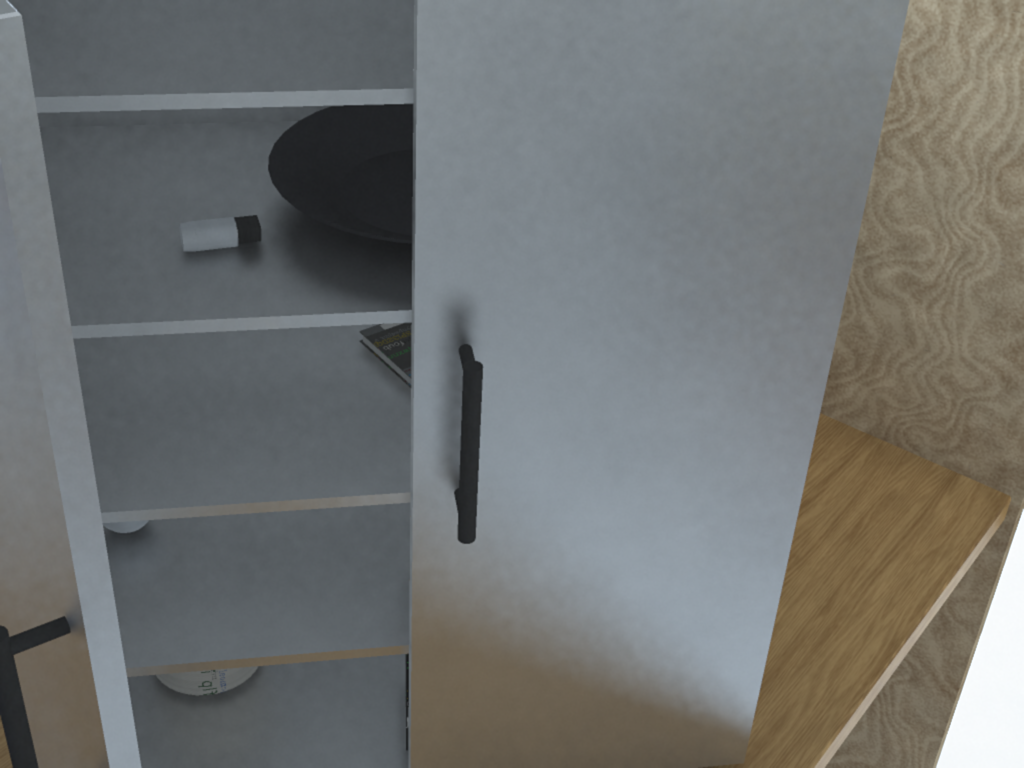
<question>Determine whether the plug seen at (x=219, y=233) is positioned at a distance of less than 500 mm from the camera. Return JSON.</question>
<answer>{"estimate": false}</answer>
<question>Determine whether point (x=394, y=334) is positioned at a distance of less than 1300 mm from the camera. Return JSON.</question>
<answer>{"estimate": true}</answer>
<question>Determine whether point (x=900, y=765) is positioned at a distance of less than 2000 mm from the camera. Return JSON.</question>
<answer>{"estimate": true}</answer>
